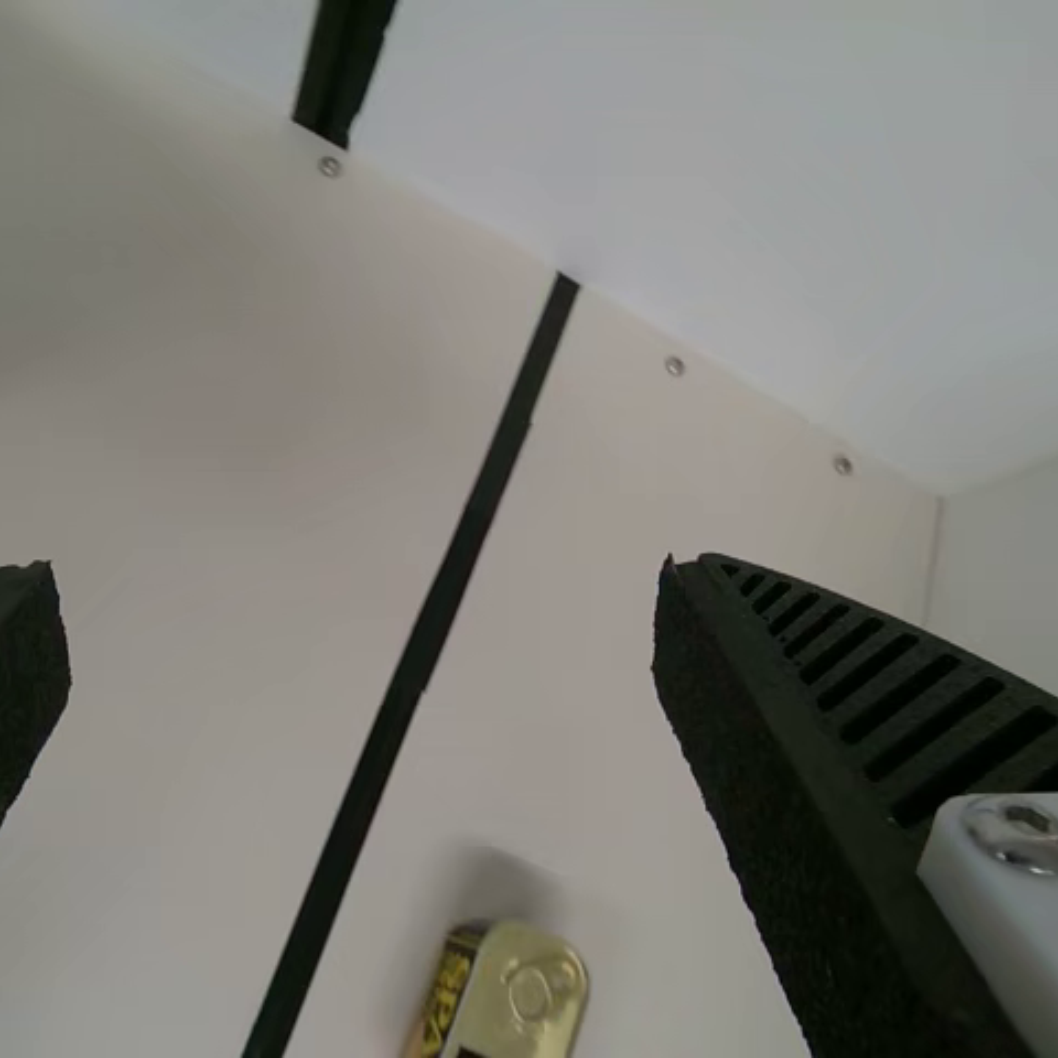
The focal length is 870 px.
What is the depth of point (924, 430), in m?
0.570
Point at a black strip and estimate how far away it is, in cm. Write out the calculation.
Location: (329, 87)
Endpoints: (308, 55), (371, 75)
Span in the image = sqrt((371 - 308)^2 + (75 - 55)^2) = 66 px
Physical span ≈ 3.9 cm
Distance = focal length * physical span / span in the image = 870 * 3.9 / 66 = 51.4 cm
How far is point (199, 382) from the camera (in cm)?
46.2
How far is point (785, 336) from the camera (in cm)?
54.5
